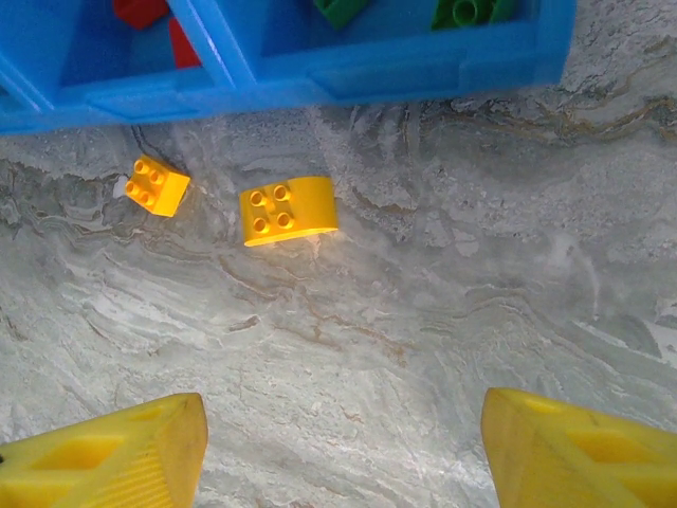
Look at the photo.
Operator: What is the longest dimension of the yellow lego at pixel <290, 209>?
[1] 6 centimeters
[2] 24 centimeters
[3] 3 centimeters
[4] 12 centimeters
Robot: 1
Operator: Not the length, the width: how wide is the yellow lego at pixel <290, 209>?
[1] 3 centimeters
[2] 2 centimeters
[3] 5 centimeters
Robot: 1
Operator: Now find how far the blue bin at pixel <76, 68> is from the yellow lego at pixel <290, 209>.
[1] 17 centimeters
[2] 12 centimeters
Robot: 1
